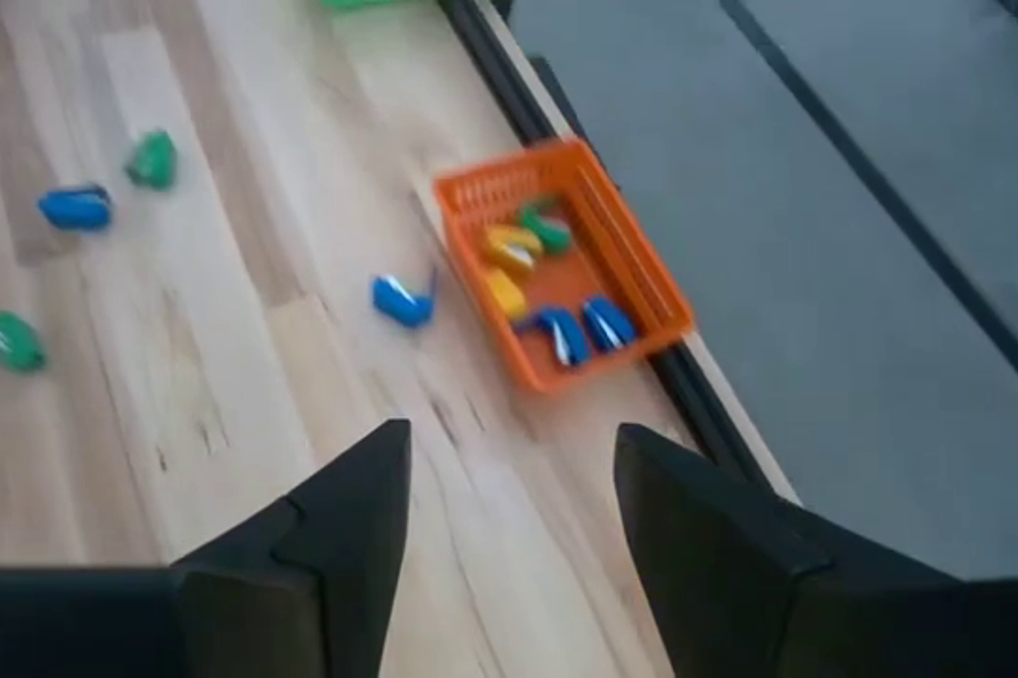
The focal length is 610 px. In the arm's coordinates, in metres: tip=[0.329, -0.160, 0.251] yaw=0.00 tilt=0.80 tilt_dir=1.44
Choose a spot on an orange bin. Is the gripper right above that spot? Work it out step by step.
Orange bin: pixel (613, 266)
Going straight down, the gripper lands at: (413, 565)
Error right in the picture ≈ 0.128 m
Error up in the picture ≈ 0.191 m
Picture right, in the arm's axes = (cos(yaw), sin(yaw)) = (cos(0.00), sin(0.00)) = (1.000, 0.000)
Picture up, in the arm's axes = (-sin(yaw), cos(yaw)) = (0.000, 1.000)
Move = error right × picture right + error up × picture up = 0.128 × (1.000, 0.000) + 0.191 × (0.000, 1.000) = (0.128, 0.191) m
Target = tip + move = (0.329, -0.160) + (0.128, 0.191) = (0.457, 0.031) m
Distance to move = √(0.128² + 0.191²) = 0.230 m
Lined up (within 0.02 m)? 0.230 ≥ 0.02, so no
